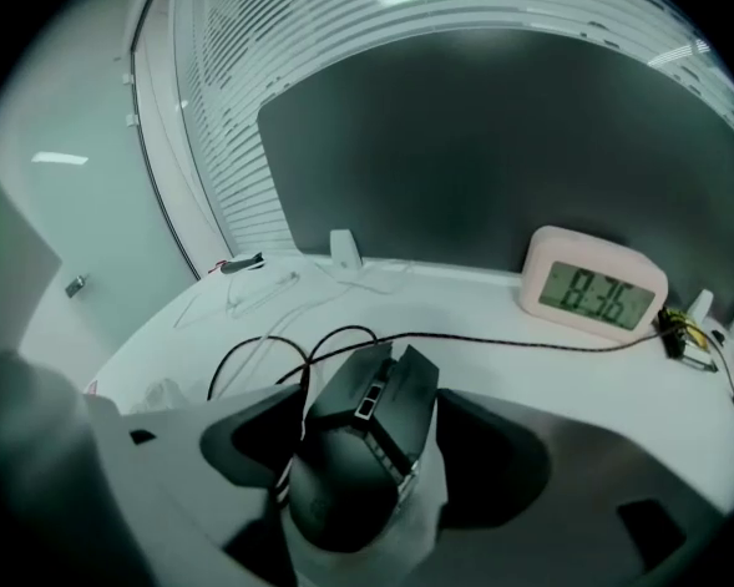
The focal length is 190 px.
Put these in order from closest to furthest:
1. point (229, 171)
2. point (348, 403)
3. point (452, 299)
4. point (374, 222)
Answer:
point (348, 403) → point (452, 299) → point (374, 222) → point (229, 171)

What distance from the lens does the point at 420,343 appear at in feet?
0.484

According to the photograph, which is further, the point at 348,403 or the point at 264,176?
the point at 264,176

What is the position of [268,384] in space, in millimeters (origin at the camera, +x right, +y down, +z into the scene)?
(-81, 75, 136)

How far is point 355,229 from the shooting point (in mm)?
236

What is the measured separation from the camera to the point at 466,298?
0.583ft

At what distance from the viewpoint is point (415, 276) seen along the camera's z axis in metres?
0.224

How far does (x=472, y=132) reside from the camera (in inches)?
4.69

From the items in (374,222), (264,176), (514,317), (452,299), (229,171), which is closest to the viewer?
(514,317)

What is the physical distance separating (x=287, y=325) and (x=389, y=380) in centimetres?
13.3

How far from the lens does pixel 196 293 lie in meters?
0.326

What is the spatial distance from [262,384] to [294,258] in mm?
258

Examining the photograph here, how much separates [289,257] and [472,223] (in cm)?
32.2

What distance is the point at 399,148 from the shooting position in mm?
156

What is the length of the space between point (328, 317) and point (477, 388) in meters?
0.148

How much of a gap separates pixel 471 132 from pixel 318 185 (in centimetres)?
18.0

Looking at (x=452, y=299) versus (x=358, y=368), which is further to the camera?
(x=452, y=299)

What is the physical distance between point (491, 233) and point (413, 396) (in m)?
0.169

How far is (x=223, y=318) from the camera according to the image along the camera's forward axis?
0.743ft

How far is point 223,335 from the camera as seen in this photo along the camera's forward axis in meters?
0.196

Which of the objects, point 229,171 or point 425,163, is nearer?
point 425,163

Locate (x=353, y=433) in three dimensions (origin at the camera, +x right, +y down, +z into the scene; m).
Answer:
(-0.008, 0.076, 0.088)

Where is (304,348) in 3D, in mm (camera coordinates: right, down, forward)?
(-57, 50, 164)
